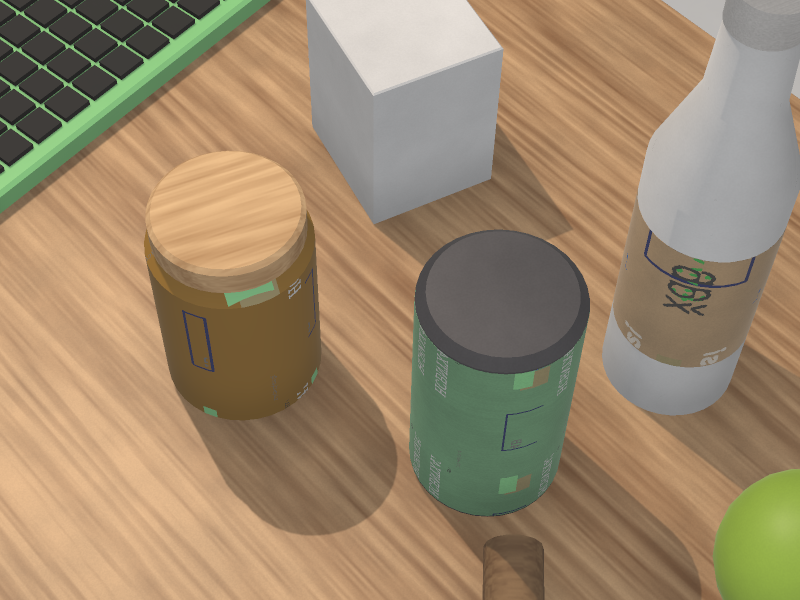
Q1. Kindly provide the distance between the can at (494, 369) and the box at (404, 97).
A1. 173 mm

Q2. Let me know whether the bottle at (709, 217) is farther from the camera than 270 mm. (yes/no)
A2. Yes

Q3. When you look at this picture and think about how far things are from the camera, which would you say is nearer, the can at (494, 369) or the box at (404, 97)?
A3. The can

